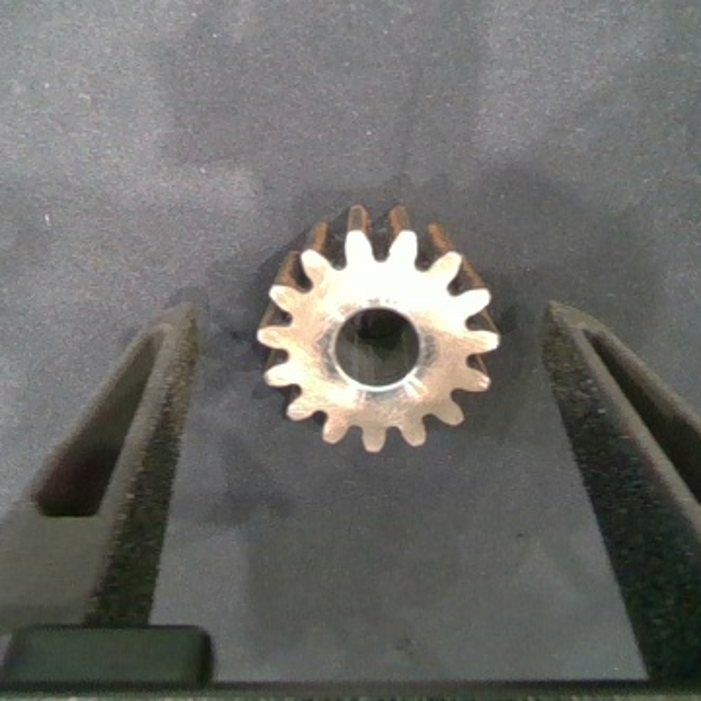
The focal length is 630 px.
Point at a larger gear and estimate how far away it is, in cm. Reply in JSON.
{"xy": [372, 339], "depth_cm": 12.5}
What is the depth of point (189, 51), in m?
0.118
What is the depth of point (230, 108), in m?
0.122
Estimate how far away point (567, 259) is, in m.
0.129
